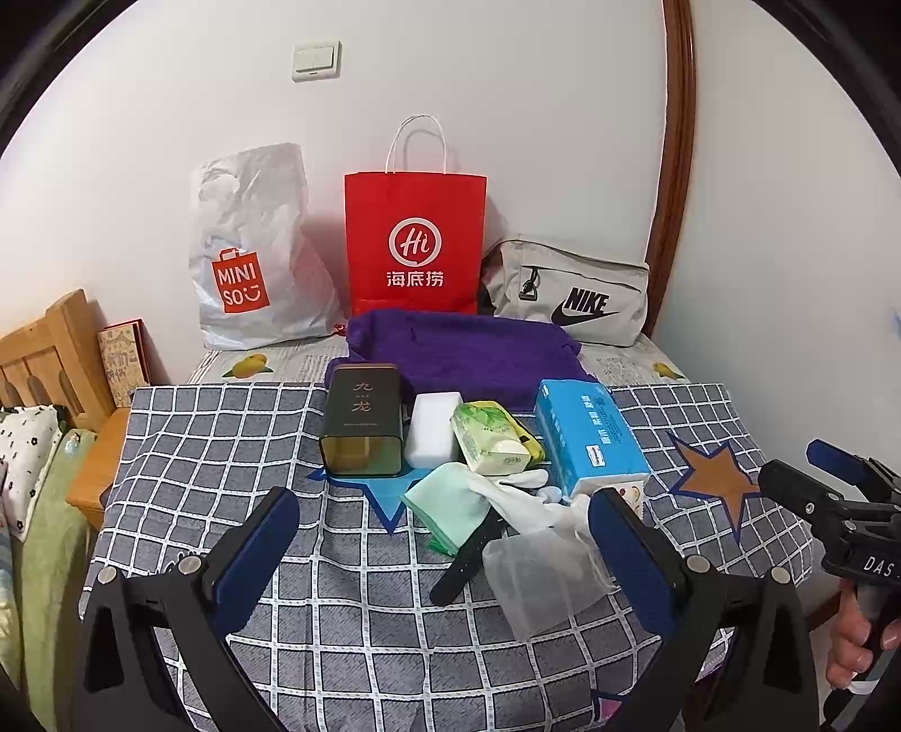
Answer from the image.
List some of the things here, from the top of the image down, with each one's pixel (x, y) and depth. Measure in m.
red paper bag: [414, 240]; 0.526 m
white plastic bag: [258, 281]; 0.438 m
beige nike bag: [594, 300]; 0.587 m
purple towel: [504, 361]; 0.537 m
white sponge: [431, 442]; 0.350 m
blue box: [589, 444]; 0.322 m
light green cloth: [443, 501]; 0.287 m
black handle: [468, 562]; 0.270 m
clear plastic container: [543, 578]; 0.261 m

